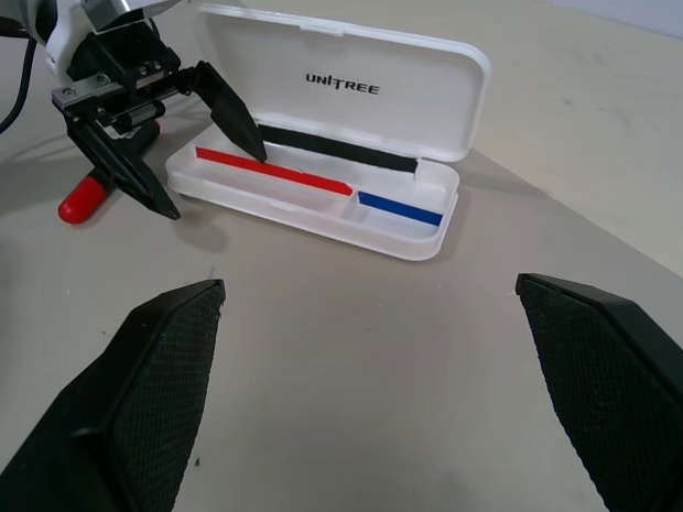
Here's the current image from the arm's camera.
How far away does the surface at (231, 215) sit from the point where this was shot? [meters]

0.286 m

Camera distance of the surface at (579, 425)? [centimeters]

7.7 cm

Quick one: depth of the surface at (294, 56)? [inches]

11.0 in

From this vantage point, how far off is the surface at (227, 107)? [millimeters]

288 mm

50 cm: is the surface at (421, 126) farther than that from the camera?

No

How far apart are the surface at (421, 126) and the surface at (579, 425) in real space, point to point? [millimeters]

241 mm

